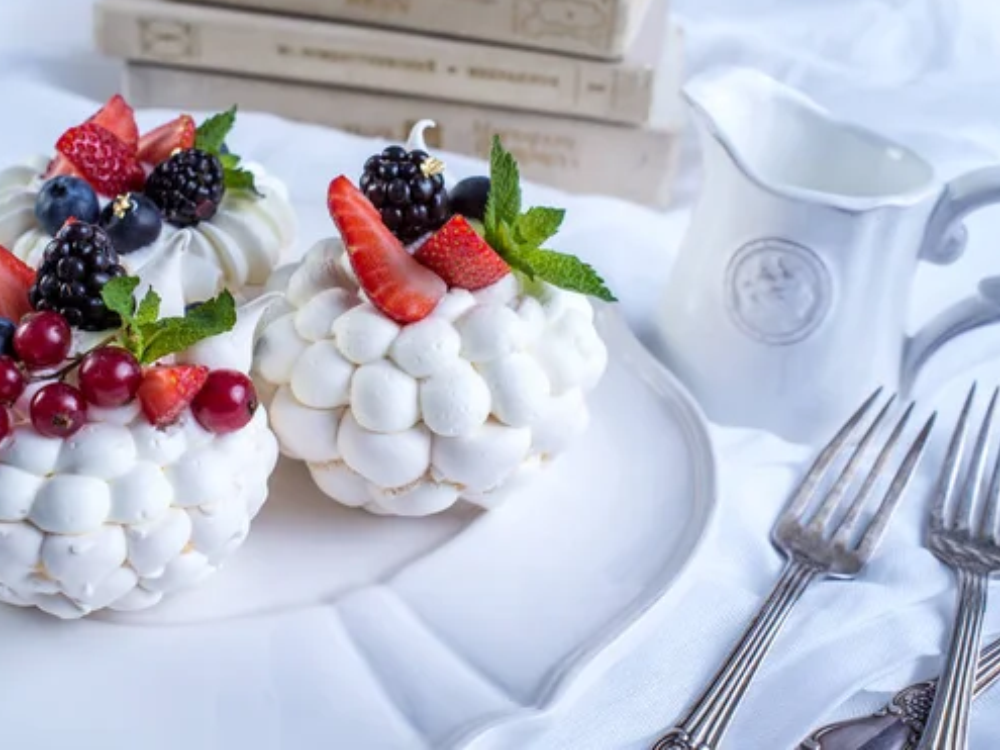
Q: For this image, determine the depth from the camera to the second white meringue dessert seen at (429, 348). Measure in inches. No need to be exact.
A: 20 inches.
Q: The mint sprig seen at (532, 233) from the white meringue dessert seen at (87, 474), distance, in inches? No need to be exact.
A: 5 inches.
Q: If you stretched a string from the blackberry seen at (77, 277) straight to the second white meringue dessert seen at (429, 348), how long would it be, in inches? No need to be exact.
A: 3 inches.
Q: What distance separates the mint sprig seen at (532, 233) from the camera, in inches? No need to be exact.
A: 20 inches.
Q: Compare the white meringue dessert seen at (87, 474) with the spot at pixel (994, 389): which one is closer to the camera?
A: The white meringue dessert seen at (87, 474).
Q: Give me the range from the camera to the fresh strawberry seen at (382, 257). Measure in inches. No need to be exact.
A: 20 inches.
